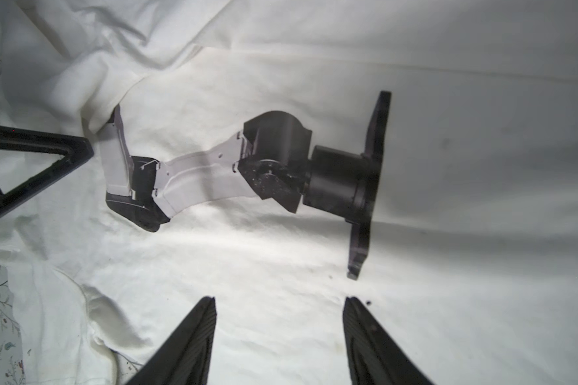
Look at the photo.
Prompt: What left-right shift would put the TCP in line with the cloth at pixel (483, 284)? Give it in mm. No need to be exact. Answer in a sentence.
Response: The arm's lateral step to align the jaws with the cloth at pixel (483, 284) is 113 millimetres to the right.

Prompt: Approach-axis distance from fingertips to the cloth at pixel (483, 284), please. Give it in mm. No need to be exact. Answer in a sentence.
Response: The fingertips would draw level with the cloth at pixel (483, 284) after a forward move of 22 millimetres.

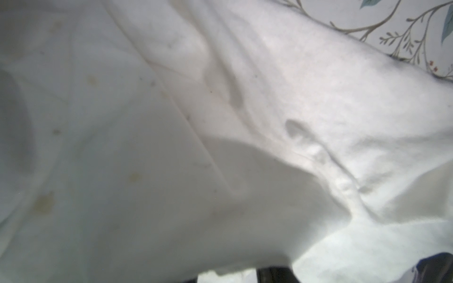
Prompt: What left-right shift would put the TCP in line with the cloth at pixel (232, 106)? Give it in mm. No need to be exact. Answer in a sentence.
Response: The arm's lateral step to align the jaws with the cloth at pixel (232, 106) is 4 millimetres to the right.

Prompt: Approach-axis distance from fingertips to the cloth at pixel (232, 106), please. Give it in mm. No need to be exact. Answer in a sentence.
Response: The fingertips would draw level with the cloth at pixel (232, 106) after a forward move of 34 millimetres.

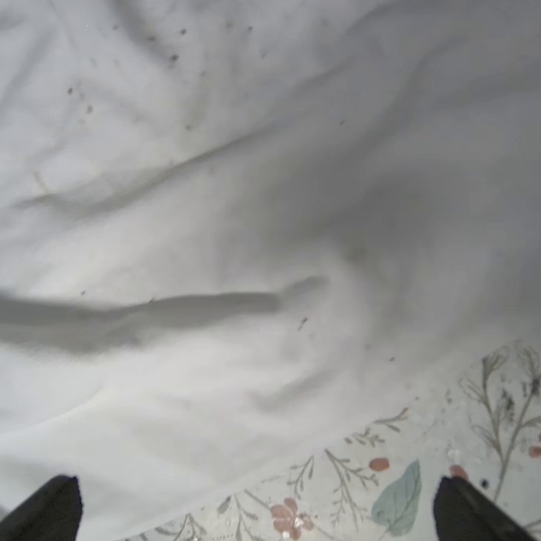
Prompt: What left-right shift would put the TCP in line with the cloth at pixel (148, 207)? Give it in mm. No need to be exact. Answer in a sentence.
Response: The arm's lateral step to align the jaws with the cloth is 53 millimetres to the left.

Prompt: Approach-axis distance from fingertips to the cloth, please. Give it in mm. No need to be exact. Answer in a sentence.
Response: The fingertips would draw level with the cloth after a forward move of 119 millimetres.

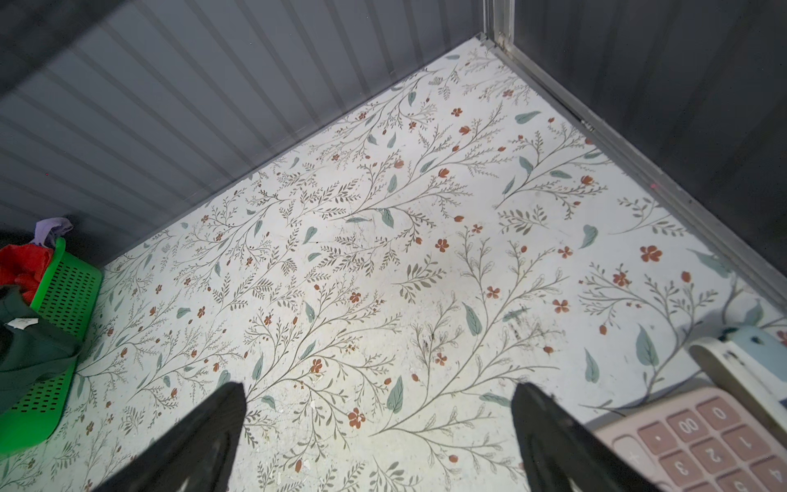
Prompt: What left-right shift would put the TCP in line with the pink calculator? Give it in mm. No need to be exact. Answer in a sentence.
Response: The arm's lateral step to align the jaws with the pink calculator is 222 millimetres to the right.

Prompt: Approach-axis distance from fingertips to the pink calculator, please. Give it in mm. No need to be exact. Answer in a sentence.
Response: The fingertips would draw level with the pink calculator after a forward move of 50 millimetres.

